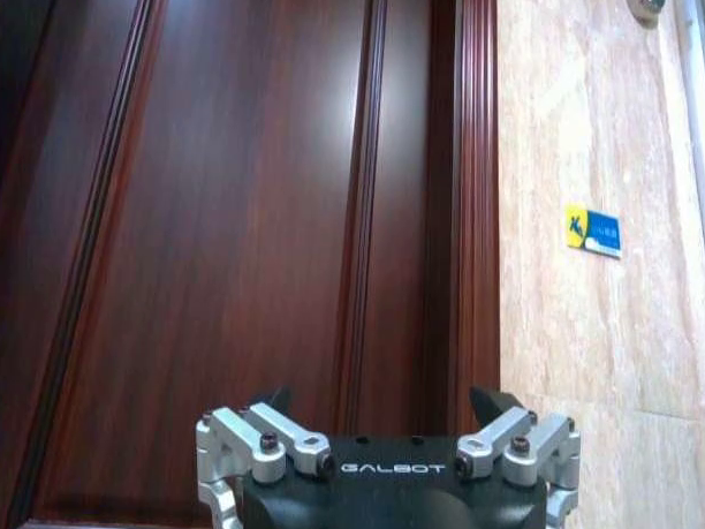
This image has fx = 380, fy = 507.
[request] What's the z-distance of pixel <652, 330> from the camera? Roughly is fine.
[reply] 65 centimeters
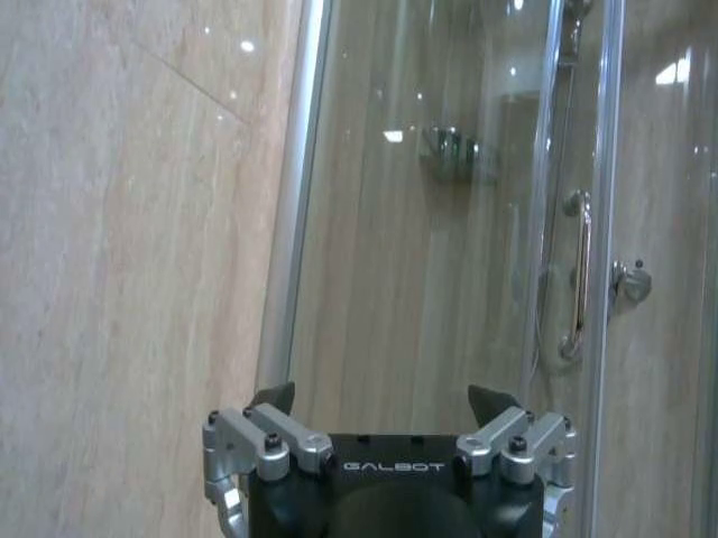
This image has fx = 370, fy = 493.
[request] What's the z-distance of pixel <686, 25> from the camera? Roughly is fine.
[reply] 81 centimeters
